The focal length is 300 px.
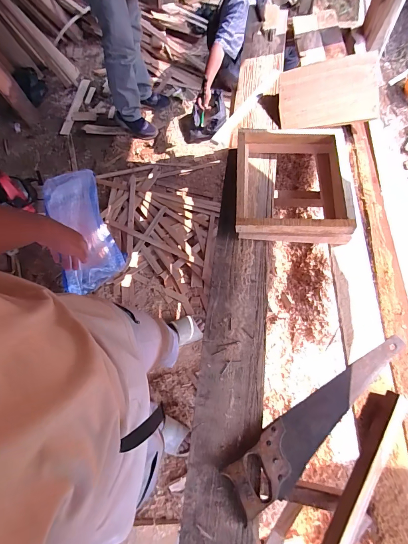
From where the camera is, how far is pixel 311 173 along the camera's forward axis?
1189 mm

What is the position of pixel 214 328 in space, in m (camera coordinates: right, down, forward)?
(0.026, 0.139, 0.747)

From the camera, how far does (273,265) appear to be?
3.999 feet

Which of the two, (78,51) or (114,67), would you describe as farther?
(78,51)

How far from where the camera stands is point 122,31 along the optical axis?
4.390ft

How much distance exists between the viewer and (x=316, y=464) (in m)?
1.03

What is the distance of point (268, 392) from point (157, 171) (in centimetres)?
126.7

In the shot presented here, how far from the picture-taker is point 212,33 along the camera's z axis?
1.57 m

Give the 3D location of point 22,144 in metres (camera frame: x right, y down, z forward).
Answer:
(-1.111, -0.779, 1.842)

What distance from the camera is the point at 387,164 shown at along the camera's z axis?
2.02m

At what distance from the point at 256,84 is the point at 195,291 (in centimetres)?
86.6

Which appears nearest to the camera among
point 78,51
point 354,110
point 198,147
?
point 354,110

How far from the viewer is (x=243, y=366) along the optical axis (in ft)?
2.31

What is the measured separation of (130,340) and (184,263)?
0.92m

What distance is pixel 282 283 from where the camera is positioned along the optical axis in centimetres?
119.4

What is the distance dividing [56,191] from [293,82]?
109.8cm

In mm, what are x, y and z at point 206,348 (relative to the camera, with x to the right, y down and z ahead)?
(6, 185, 726)

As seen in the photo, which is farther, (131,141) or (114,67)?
(131,141)

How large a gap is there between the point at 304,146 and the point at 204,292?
2.539 feet

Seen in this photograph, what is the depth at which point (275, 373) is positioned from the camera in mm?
1157

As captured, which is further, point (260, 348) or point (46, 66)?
point (46, 66)

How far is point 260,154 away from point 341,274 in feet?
1.41

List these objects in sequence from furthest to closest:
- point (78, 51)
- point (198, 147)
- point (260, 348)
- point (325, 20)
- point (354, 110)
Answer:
point (78, 51) → point (198, 147) → point (325, 20) → point (354, 110) → point (260, 348)
